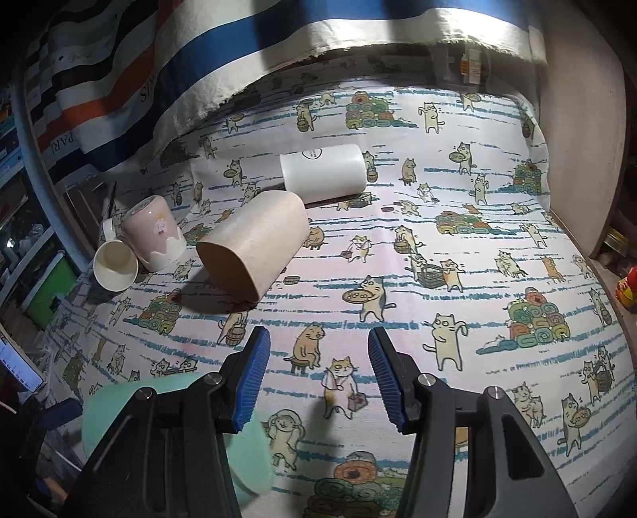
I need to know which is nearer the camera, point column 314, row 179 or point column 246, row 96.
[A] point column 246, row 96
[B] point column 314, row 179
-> B
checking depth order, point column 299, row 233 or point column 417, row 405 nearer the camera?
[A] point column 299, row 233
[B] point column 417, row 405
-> B
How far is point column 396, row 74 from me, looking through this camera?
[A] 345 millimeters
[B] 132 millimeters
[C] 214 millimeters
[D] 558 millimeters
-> A
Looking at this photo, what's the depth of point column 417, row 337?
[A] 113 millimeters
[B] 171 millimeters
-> B
